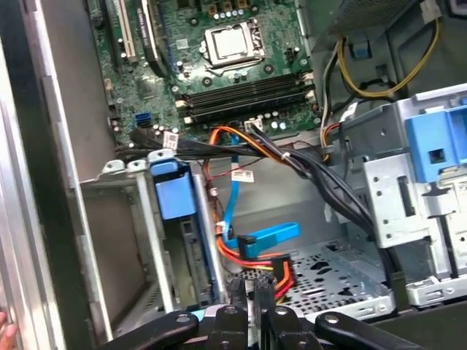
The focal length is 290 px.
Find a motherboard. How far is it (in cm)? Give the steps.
Pixel: (190, 65)
Edge pixels: (102, 73), (309, 59)
Size in the image = √((309 − 102)² + (73 − 59)²) = 207 px
Physical size ≈ 24.6 cm
Distance = focal length × physical size / size in the image = 290 × 24.6 / 207 = 34.5 cm
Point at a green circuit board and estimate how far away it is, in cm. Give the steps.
Pixel: (135, 91)
Edge pixels: (102, 72), (309, 61)
Size in the image = √((309 − 102)² + (72 − 61)²) = 207 px
Physical size ≈ 24.5 cm
Distance = focal length × physical size / size in the image = 290 × 24.5 / 207 = 34.3 cm
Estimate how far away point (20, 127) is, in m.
0.18
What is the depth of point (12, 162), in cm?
35.4
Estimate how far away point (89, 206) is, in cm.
25.0
